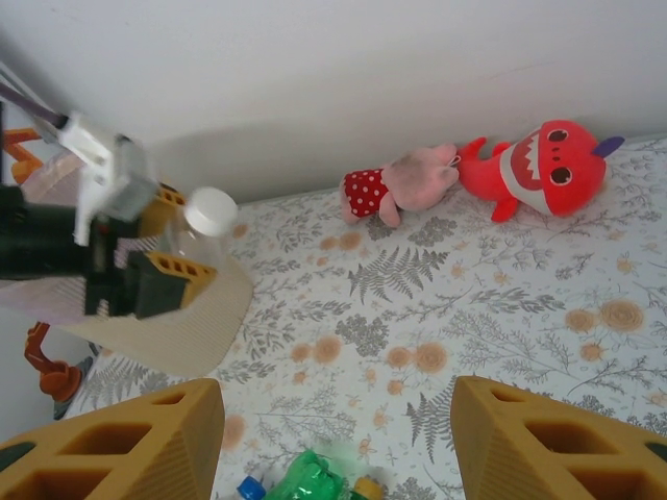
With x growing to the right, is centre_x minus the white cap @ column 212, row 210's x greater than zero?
yes
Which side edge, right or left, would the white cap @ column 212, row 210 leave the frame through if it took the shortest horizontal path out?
left
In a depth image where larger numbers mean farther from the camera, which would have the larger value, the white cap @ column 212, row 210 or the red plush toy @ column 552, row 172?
the red plush toy
